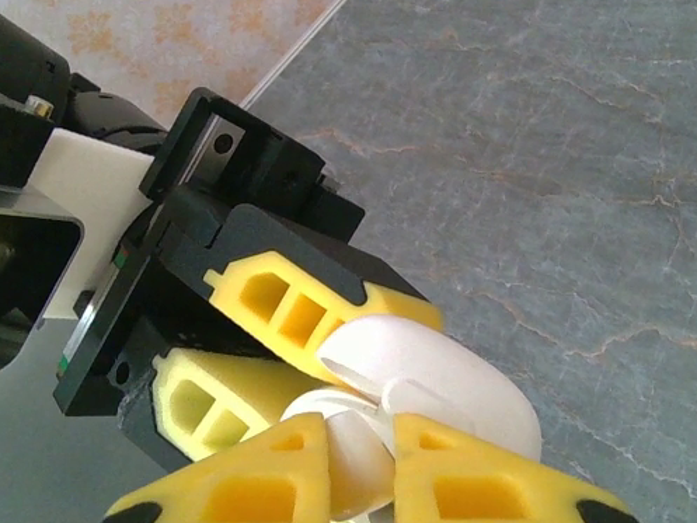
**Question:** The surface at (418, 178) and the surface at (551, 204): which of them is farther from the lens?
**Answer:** surface at (418, 178)

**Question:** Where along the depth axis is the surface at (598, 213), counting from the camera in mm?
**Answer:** 400

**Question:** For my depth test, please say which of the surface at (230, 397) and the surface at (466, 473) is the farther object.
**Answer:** surface at (230, 397)

